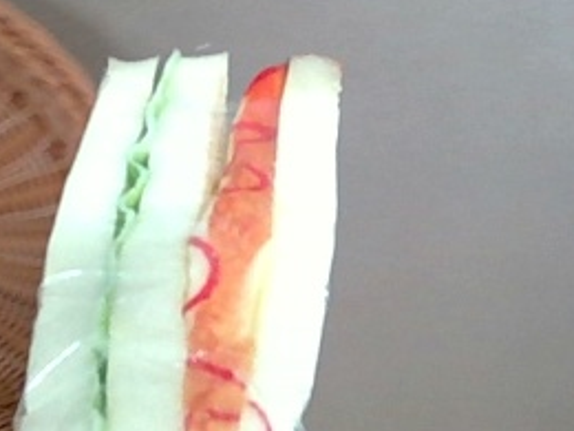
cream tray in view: No
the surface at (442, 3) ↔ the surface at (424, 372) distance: 7.9 inches
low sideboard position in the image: Low sideboard not found
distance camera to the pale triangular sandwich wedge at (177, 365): 5.1 inches
